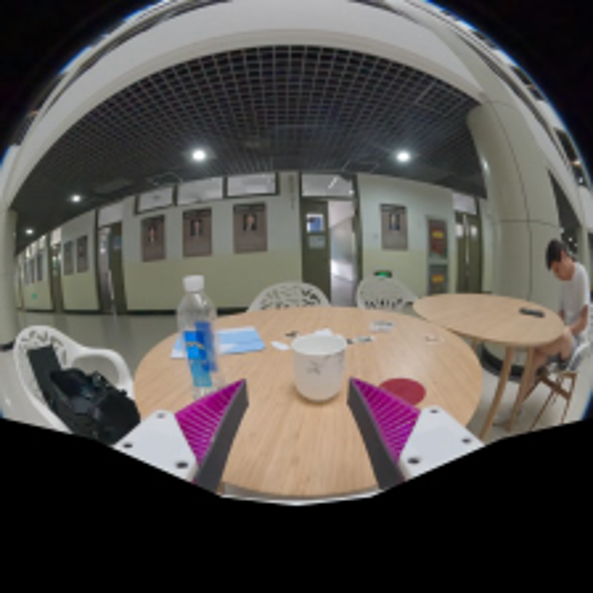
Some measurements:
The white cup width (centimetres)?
7.7 cm
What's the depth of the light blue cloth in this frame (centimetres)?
69.1 cm
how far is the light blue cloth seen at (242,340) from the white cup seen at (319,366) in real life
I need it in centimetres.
39.9 cm
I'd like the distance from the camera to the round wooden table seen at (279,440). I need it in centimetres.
28.0 cm
